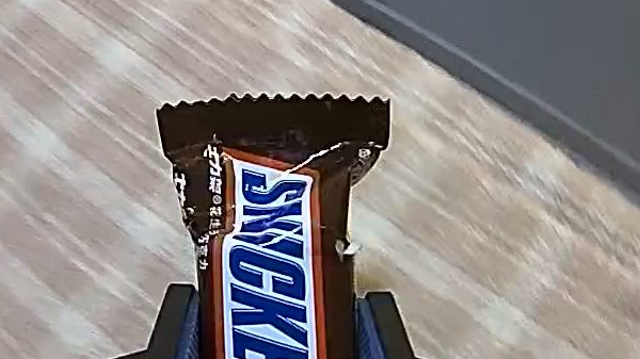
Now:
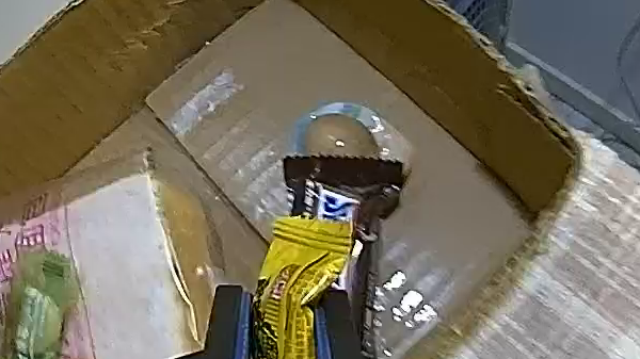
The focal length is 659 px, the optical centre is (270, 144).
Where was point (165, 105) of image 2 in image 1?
out of view
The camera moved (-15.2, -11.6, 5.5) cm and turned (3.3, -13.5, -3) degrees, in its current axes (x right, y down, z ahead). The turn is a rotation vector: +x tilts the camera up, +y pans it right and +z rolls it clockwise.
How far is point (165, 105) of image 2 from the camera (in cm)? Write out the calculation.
Match in image 1: out of view, so can't triangulate
Depth ≈ 27.1 cm
